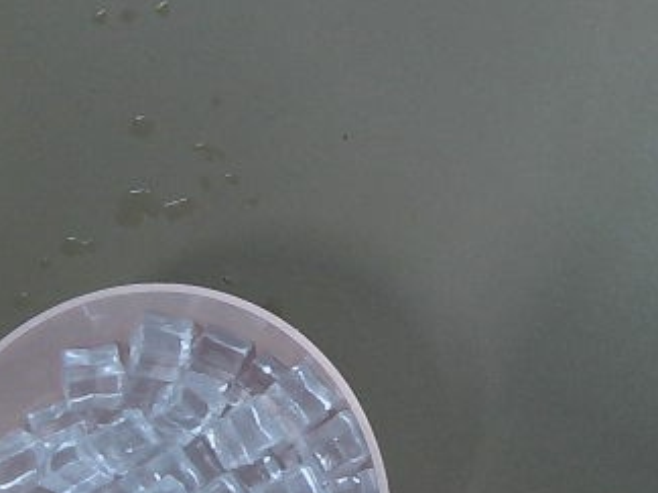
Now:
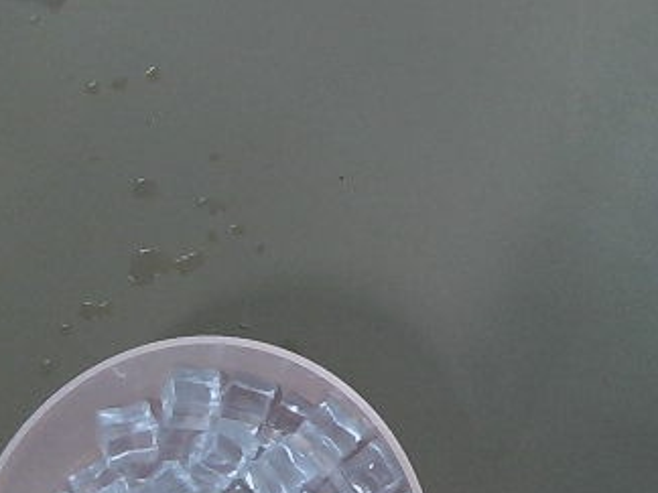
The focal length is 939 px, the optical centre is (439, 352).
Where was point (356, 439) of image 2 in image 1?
[326, 407]
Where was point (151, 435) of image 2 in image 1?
[116, 380]
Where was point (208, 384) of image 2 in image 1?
[179, 334]
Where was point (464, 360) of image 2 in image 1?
[449, 338]
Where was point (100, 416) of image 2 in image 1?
[66, 356]
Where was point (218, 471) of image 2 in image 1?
[181, 425]
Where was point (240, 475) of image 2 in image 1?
[203, 432]
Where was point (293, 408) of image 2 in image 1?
[265, 369]
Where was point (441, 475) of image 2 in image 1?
[413, 454]
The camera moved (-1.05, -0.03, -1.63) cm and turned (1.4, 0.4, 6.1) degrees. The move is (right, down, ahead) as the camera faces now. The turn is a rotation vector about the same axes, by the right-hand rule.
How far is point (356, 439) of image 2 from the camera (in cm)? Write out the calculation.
In image 1: (326, 407)
Lens distortion: small
With the camera's turn undone = (326, 407) rotated by (-1.4, -0.4, -6.1) degrees = (327, 442)
Disparity in x = 327 - 356 = -29 px
Pixels from centre = 327 - 439 = -112 px
Depth = (focal length * move right - pixels from centre * move ahead) / disparity = (939 * (-1.05) - (-112) * (-1.63)) / (-29) = (-985.95 - 182.56) / (-29) = -1168.51 / (-29) = 40.3 cm
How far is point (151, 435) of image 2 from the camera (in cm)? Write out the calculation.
In image 1: (116, 380)
Lens distortion: small
With the camera's turn undone = (116, 380) rotated by (-1.4, -0.4, -6.1) degrees = (114, 438)
Disparity in x = 114 - 151 = -37 px
Pixels from centre = 114 - 439 = -325 px
Depth = (focal length * move right - pixels from centre * move ahead) / disparity = (939 * (-1.05) - (-325) * (-1.63)) / (-37) = (-985.95 - 529.75) / (-37) = -1515.7 / (-37) = 41.0 cm
